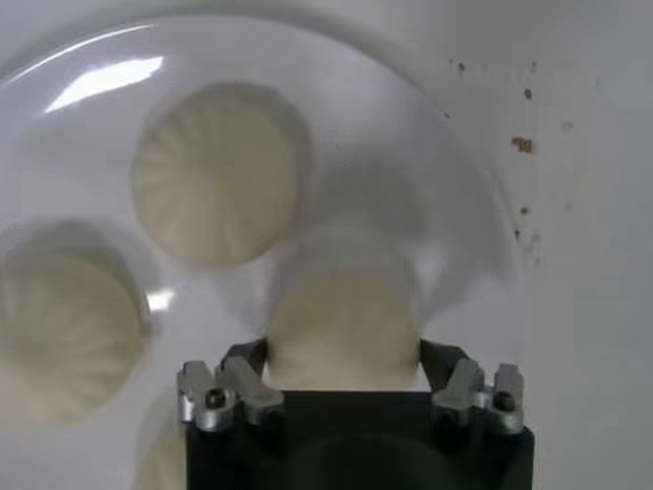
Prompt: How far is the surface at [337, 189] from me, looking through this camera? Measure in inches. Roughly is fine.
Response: I'd say 9in.

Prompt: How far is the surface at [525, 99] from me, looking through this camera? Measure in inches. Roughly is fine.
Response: I'd say 10in.

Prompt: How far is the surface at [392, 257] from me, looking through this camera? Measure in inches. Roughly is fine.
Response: I'd say 9in.

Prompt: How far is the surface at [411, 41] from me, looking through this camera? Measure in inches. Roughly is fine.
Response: I'd say 9in.

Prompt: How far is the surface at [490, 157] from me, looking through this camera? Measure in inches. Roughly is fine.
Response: I'd say 10in.

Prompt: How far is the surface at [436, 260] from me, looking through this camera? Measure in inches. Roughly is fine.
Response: I'd say 9in.

